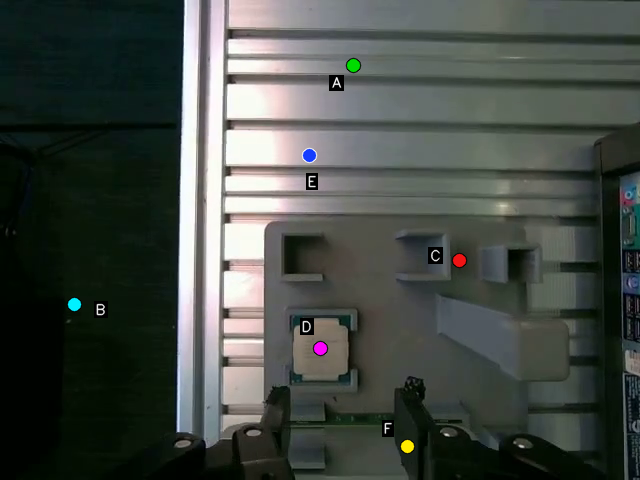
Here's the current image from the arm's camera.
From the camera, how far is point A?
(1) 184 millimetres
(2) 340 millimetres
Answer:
(2)
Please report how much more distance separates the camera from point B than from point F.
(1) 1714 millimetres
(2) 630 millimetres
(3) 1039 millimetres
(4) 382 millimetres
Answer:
(3)
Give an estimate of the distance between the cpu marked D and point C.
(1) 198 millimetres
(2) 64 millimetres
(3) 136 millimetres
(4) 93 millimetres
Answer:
(3)
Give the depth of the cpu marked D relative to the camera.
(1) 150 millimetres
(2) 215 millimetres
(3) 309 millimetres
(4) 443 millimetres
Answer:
(3)
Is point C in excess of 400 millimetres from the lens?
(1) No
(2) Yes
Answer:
(1)
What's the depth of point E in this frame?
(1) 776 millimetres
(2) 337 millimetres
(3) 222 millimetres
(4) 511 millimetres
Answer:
(2)
